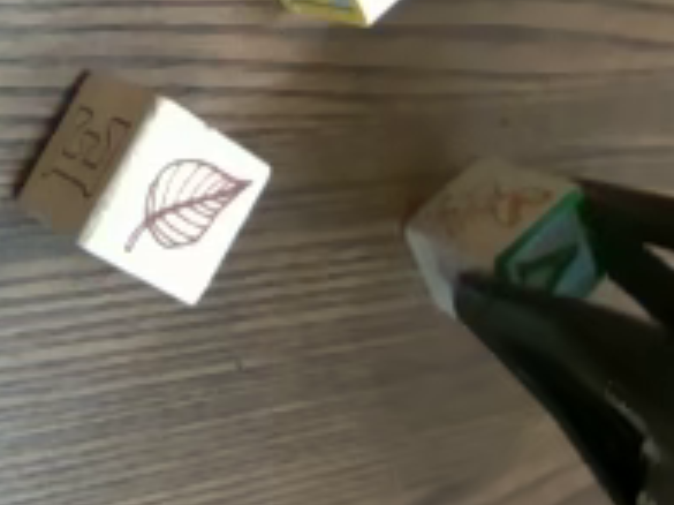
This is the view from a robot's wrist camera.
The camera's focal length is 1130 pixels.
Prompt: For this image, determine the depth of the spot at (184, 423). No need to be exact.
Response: 26 centimetres

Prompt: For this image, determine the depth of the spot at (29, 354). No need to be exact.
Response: 23 centimetres

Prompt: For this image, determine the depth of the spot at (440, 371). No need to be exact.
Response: 30 centimetres

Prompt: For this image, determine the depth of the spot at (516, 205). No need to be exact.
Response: 27 centimetres

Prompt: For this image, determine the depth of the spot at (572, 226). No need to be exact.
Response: 27 centimetres

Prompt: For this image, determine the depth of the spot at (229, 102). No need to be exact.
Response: 24 centimetres

